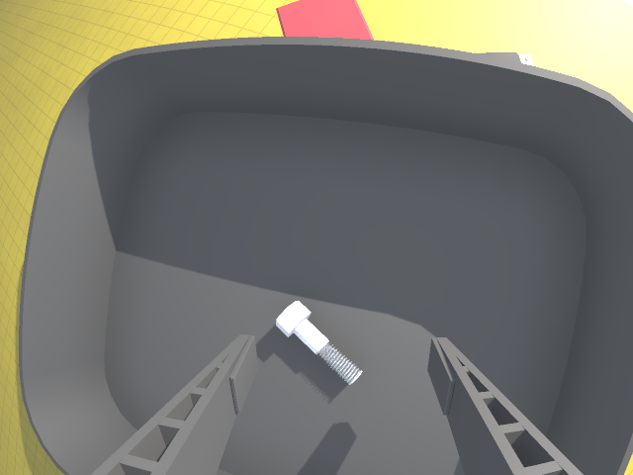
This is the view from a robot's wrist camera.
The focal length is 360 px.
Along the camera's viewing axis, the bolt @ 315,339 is 17cm out.
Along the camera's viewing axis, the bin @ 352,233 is 18cm out.
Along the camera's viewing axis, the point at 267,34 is 21cm out.
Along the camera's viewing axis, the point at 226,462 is 19cm out.
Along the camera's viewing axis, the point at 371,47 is 12cm out.
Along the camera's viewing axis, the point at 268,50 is 13cm out.
